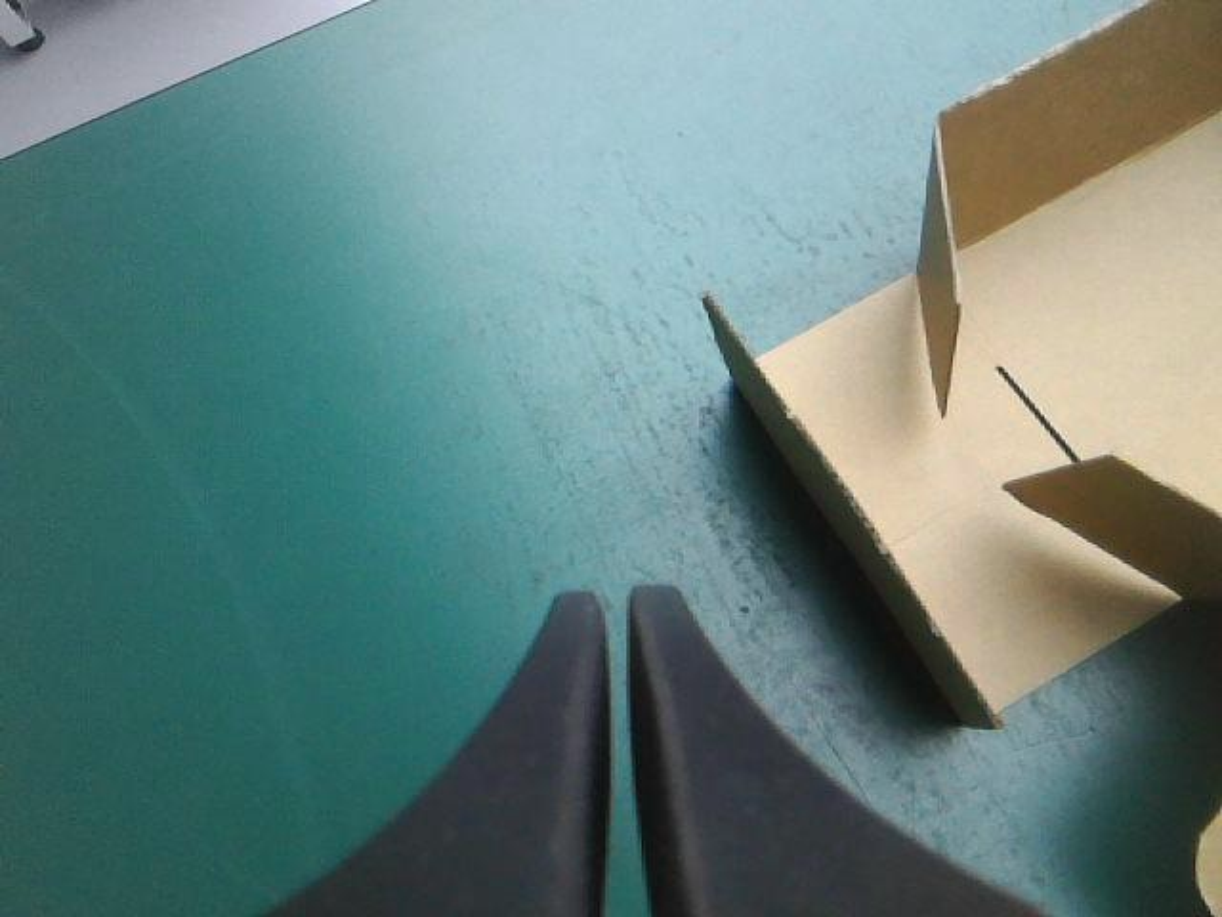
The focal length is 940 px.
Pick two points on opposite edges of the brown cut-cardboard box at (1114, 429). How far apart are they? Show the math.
True size ≈ 21.3 cm
Edge pixels: (938, 121), (1211, 598)
Size in the image = sqrt((1211 - 938)^2 + (598 - 121)^2) = 550 px
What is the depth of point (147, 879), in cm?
38.8
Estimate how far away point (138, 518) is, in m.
0.453
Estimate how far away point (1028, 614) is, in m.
0.385
